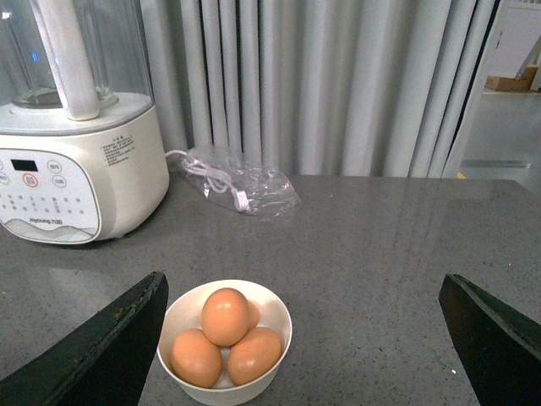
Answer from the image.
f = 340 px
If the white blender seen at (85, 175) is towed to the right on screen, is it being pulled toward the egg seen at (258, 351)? yes
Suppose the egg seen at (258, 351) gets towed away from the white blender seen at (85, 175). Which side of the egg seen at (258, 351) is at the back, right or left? left
